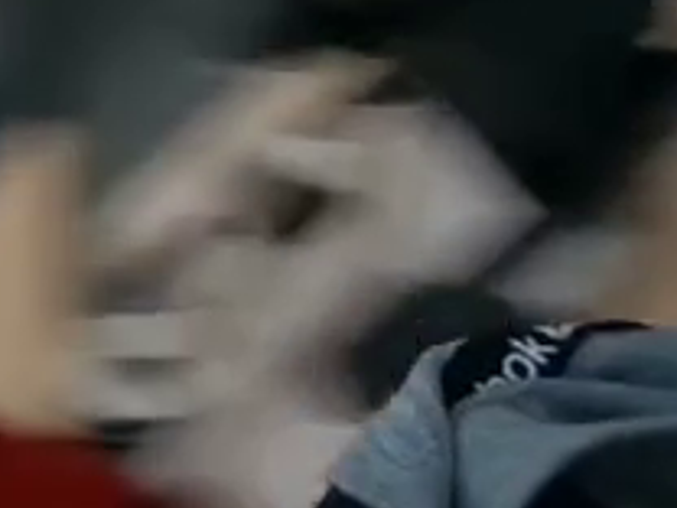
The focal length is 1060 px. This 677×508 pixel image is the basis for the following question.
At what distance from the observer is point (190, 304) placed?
0.77 m

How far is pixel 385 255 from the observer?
2.165ft

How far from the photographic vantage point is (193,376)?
72.4 cm

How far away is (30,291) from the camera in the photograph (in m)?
0.91

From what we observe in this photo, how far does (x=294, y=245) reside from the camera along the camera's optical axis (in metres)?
0.72

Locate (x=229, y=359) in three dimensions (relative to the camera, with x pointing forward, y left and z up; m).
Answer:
(0.703, 0.072, -0.071)

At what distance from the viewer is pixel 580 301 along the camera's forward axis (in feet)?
1.89

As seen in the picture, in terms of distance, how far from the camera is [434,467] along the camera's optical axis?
91mm

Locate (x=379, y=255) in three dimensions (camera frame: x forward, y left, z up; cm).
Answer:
(66.4, -2.6, -0.1)

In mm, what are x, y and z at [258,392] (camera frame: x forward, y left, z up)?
(671, 50, -88)

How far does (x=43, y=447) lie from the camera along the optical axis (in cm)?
65.6

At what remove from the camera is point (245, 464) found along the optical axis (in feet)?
2.13
